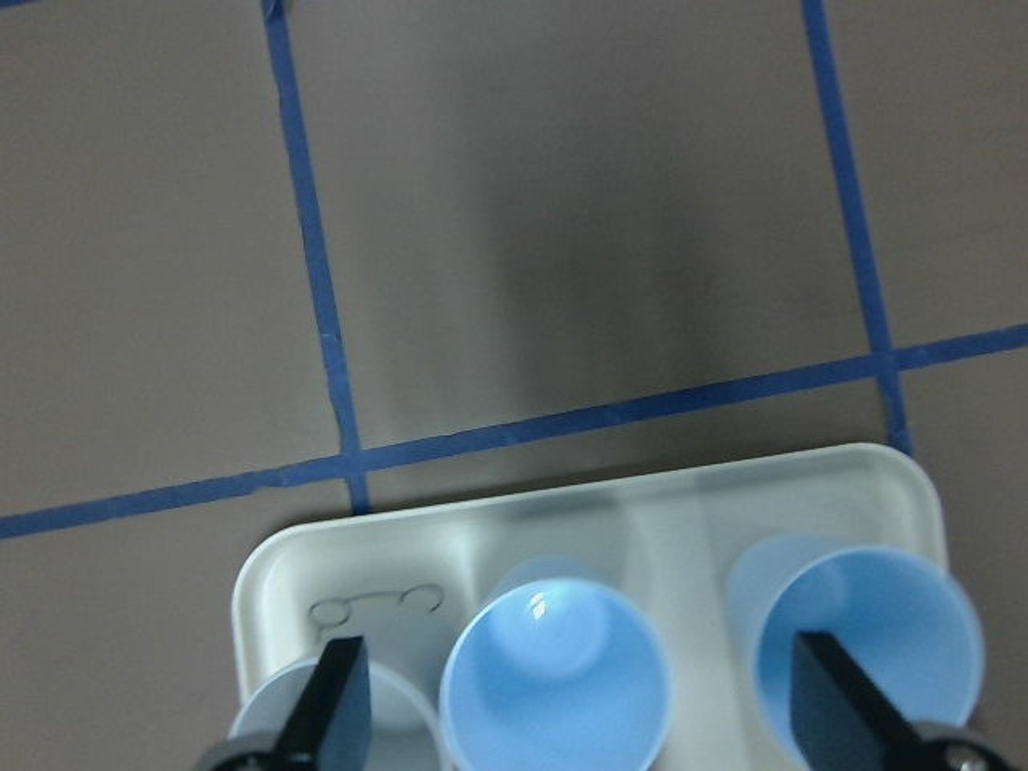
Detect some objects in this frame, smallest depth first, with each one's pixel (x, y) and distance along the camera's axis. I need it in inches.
- light blue cup: [908, 624]; 10.7 in
- light blue cup: [556, 673]; 12.0 in
- white plastic tray: [670, 540]; 12.6 in

